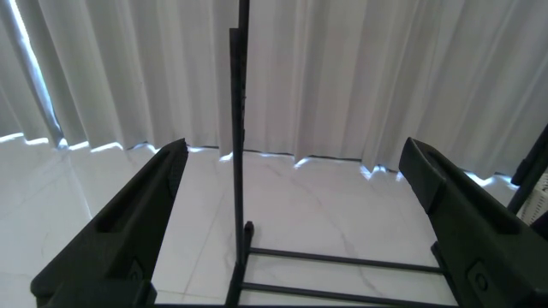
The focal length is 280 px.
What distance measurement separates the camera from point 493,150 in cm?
133.2

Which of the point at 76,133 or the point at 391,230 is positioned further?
the point at 76,133

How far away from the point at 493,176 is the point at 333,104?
35.52 inches

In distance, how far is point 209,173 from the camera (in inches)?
52.46

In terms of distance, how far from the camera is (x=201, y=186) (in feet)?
4.104

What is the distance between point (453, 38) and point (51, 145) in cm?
192.6

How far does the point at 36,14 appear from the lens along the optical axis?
3.715ft

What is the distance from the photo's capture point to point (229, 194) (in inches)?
48.48

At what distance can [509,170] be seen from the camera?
54.29 inches

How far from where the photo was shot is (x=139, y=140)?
1472 millimetres

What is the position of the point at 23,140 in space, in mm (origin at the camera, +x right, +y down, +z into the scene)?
(-1289, -68, 1438)

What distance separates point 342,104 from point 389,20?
1.296 ft

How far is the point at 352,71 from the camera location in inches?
48.49

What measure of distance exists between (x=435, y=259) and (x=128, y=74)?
1494mm

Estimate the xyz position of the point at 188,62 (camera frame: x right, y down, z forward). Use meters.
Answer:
(-0.375, -0.411, 1.261)

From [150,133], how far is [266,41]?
74.5 cm

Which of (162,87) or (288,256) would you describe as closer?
(288,256)

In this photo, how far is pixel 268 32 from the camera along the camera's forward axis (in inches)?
45.38

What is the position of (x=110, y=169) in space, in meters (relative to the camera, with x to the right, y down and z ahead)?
(-0.748, 0.074, 1.294)

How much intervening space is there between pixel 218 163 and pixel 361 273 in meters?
0.810
